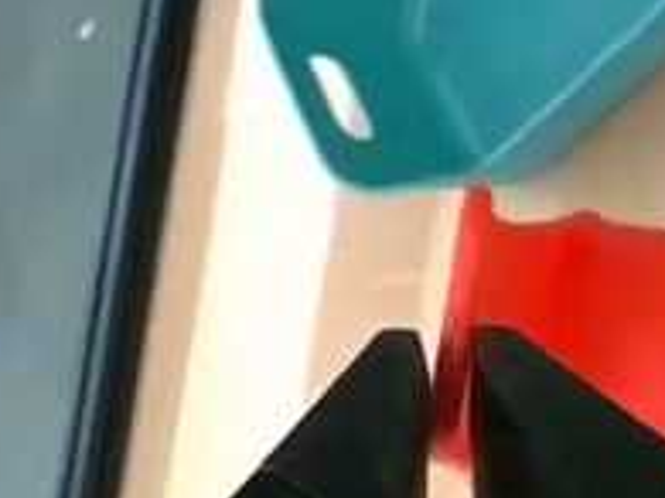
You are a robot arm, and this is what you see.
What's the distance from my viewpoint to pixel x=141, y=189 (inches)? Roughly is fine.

around 18 inches

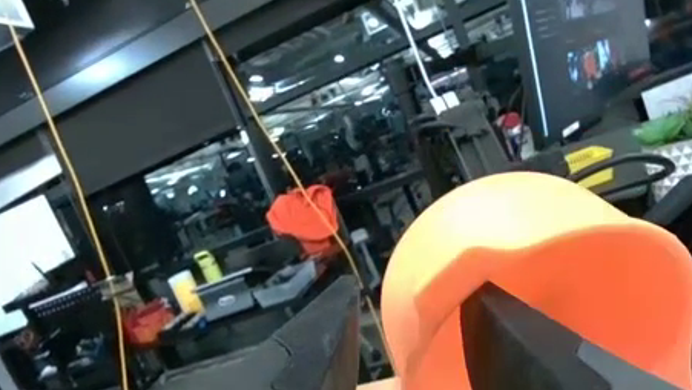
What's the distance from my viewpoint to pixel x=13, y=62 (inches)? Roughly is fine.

around 150 inches

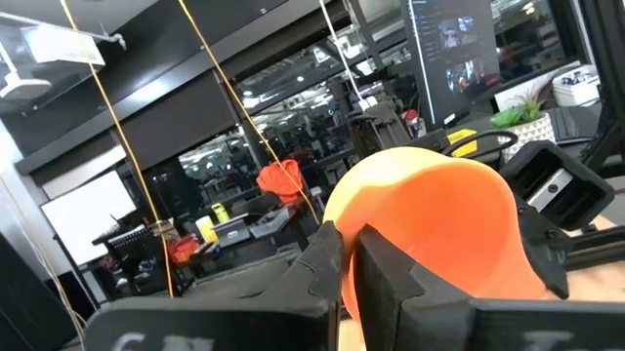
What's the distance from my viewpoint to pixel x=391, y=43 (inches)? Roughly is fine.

around 120 inches

